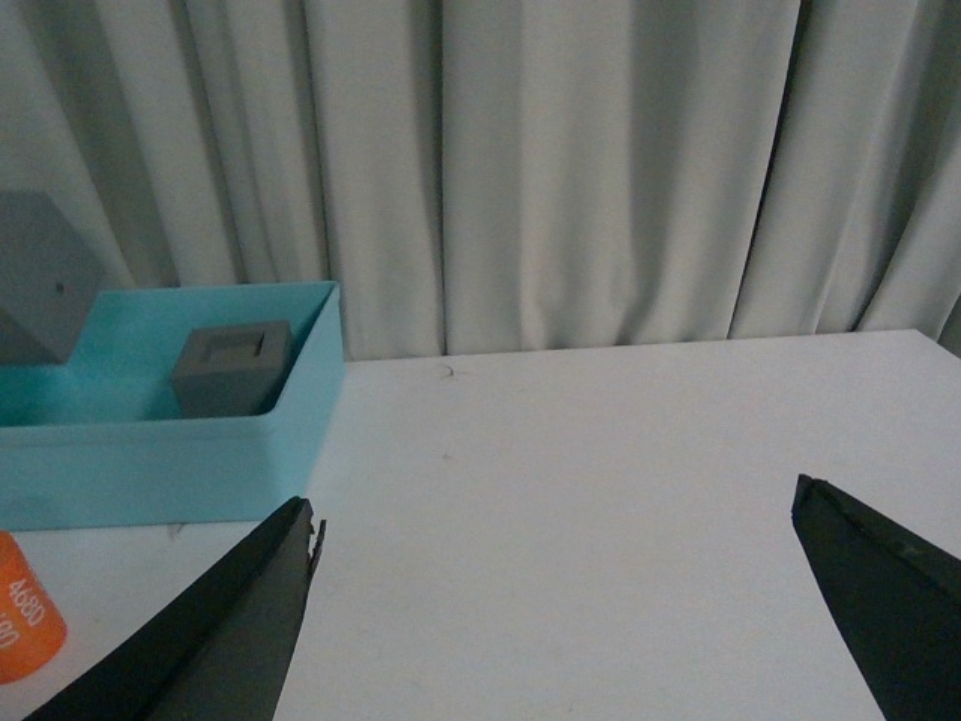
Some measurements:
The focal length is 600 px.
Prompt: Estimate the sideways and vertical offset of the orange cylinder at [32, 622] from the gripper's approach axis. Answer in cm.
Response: left by 27.3 centimetres, then down by 23.5 centimetres

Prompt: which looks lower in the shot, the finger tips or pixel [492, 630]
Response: pixel [492, 630]

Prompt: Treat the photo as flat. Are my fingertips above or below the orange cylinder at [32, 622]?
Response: above

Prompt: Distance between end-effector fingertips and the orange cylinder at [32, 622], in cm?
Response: about 39.0 centimetres

